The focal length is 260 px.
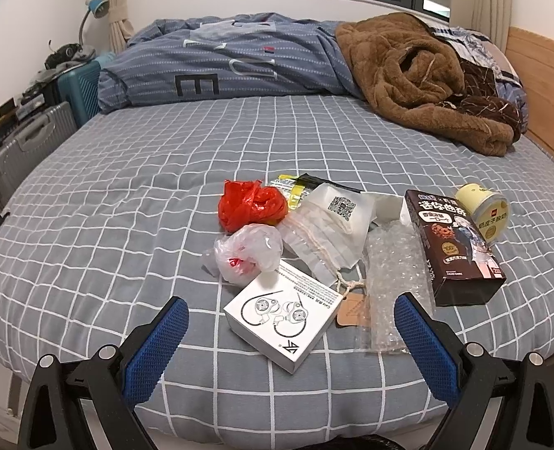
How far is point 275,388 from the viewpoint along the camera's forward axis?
18.0 centimetres

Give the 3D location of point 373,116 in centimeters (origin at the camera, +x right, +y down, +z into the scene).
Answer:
(28.7, -33.1, 67.9)

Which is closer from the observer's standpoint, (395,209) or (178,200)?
(395,209)

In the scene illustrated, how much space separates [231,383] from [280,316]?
7.5cm

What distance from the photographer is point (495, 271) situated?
187 mm

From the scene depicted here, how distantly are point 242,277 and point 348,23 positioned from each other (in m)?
1.139

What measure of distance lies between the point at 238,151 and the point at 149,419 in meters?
0.444

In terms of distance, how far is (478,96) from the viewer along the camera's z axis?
0.550 m

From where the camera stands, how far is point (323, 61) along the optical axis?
2.352 feet

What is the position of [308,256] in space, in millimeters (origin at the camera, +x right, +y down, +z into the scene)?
(32, 32, 257)

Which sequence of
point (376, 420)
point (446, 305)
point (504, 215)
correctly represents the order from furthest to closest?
point (504, 215) > point (446, 305) > point (376, 420)

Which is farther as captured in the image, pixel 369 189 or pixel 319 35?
pixel 319 35

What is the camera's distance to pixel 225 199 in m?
0.272

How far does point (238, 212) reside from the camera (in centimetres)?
27.2

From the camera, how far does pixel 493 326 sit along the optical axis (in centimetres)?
19.1

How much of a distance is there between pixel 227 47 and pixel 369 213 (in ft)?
2.525

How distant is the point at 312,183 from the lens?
0.352 m

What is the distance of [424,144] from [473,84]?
55.7cm

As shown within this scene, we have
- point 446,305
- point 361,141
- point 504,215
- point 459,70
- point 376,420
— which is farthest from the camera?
point 459,70

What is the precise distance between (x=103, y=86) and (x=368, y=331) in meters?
1.137

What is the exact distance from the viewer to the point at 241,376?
0.186 m

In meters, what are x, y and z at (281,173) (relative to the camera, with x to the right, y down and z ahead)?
(0.007, -0.084, 0.407)
